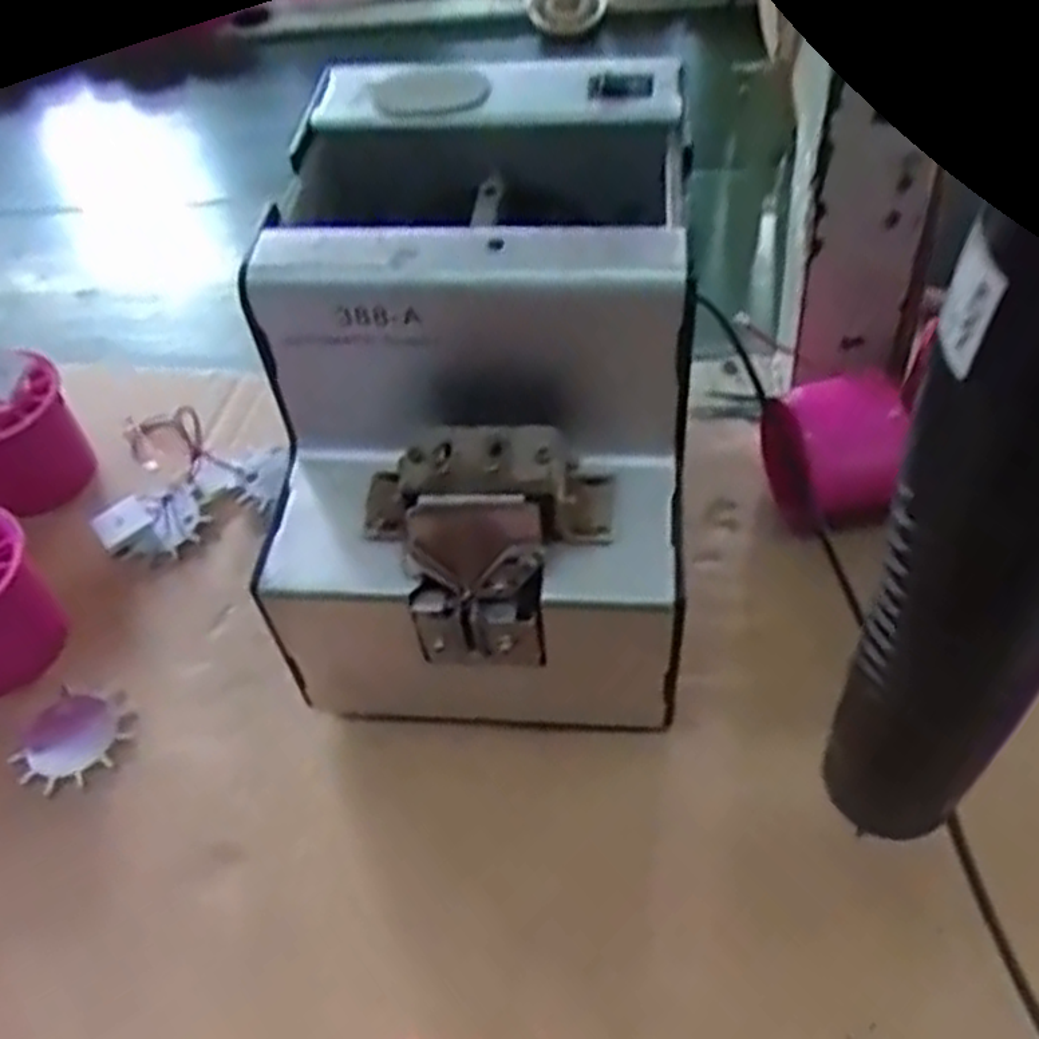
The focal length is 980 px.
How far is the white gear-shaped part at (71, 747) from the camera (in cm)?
34.7
